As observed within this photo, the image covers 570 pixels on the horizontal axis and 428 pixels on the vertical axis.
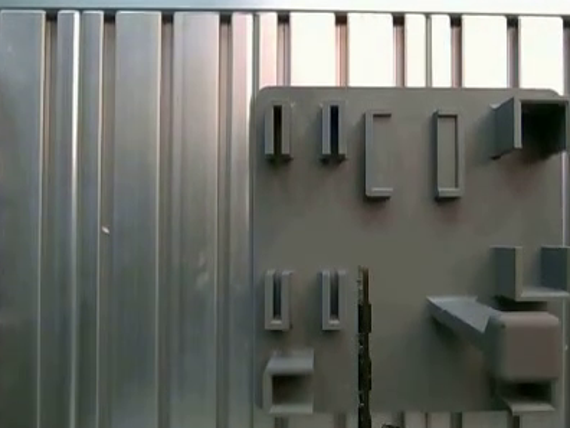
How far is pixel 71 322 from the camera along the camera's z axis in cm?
39.3

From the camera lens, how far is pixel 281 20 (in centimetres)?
39.9

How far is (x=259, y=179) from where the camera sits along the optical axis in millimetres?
384

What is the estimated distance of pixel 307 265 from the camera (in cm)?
38.0

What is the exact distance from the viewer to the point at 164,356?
0.388m

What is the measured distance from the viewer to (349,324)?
1.215ft

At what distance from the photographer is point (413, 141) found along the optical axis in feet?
1.241

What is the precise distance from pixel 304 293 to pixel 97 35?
0.739 ft

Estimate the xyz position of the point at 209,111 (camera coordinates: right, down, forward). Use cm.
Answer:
(-5.1, -6.9, 39.3)

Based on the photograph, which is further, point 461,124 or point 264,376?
point 461,124

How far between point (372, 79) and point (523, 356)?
0.220 metres

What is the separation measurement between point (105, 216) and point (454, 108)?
0.245 metres

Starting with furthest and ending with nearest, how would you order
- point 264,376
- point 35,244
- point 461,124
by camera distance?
point 35,244
point 461,124
point 264,376

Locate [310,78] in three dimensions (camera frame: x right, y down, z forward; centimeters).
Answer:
(1.8, -9.2, 39.0)

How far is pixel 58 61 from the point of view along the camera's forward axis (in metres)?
0.400

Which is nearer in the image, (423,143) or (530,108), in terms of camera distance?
(530,108)

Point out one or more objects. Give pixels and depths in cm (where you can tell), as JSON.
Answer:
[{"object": "ram", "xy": [364, 335]}, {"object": "plate", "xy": [415, 235], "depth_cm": 37.6}]

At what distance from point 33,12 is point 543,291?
38.2 cm
